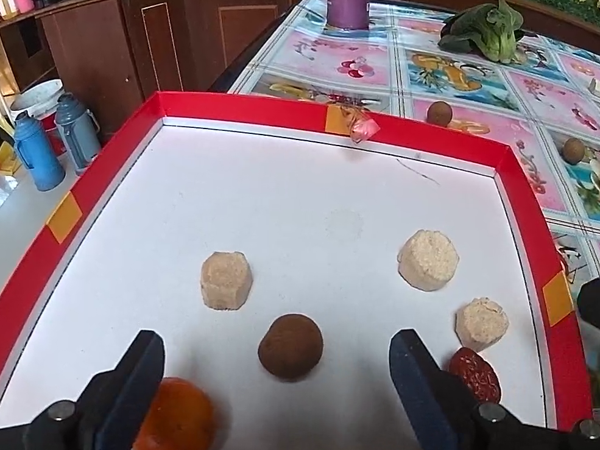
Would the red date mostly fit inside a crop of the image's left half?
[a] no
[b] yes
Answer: a
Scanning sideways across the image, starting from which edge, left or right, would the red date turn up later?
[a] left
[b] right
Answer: a
